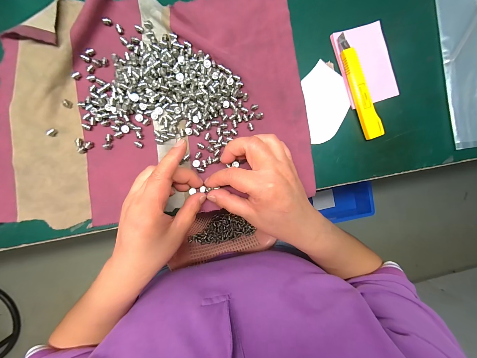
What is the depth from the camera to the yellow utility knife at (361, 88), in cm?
25.6
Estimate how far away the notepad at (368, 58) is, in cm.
26.5
